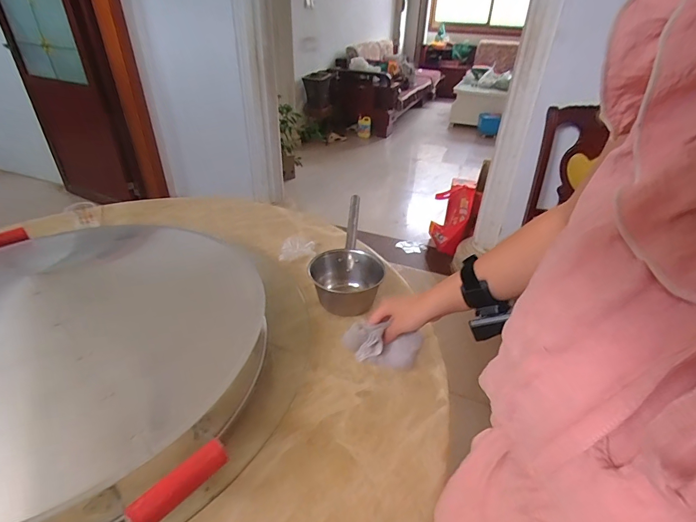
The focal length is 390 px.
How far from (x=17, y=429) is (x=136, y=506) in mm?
164

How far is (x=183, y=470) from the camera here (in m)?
0.409

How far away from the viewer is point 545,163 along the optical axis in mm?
1613

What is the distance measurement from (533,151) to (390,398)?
1.499 m

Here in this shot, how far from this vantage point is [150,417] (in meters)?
0.457

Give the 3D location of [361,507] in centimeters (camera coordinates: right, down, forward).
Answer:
(1.8, 31.5, 49.3)

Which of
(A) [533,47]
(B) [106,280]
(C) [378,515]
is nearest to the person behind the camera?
(C) [378,515]

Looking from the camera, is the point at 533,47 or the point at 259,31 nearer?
the point at 533,47

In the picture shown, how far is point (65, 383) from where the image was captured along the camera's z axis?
459mm

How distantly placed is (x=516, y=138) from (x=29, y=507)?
1.866m

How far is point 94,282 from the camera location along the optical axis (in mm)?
599

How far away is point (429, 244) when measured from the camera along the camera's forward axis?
2475mm

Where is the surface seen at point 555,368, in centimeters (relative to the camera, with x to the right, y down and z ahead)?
(10.3, 5.4, 19.2)

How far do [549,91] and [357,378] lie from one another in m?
1.505

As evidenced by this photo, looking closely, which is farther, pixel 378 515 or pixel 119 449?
pixel 378 515

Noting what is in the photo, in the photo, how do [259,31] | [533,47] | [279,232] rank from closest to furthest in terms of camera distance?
[279,232]
[533,47]
[259,31]

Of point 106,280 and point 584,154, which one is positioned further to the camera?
point 584,154

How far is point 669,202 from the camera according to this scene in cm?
16.0

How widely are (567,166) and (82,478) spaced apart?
182.2 centimetres

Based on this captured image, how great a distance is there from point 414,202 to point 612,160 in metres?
2.730

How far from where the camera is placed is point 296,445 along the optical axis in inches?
22.06

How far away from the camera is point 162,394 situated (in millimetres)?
484

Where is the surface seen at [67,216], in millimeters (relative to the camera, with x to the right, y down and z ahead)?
(-769, -123, 1057)
